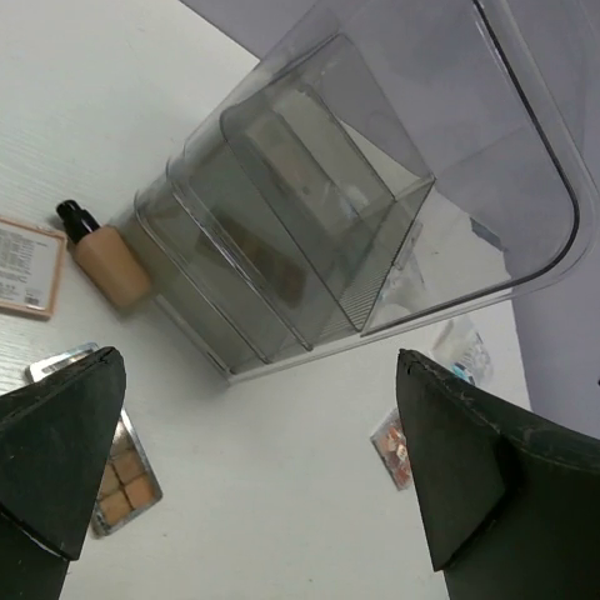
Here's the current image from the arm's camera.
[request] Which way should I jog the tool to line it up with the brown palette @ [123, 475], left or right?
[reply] Left.
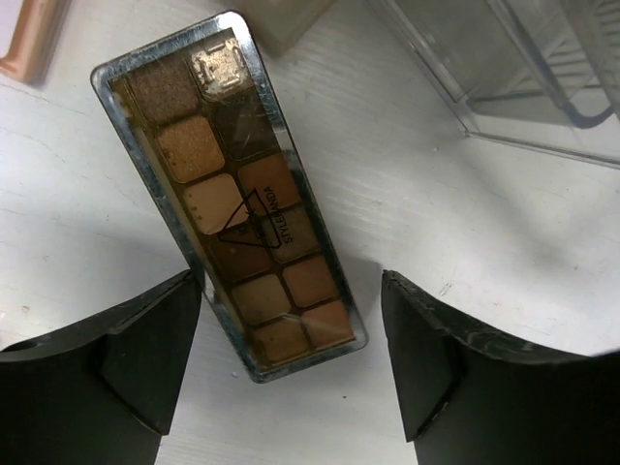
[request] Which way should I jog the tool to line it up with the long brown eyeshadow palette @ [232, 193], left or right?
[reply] Left.
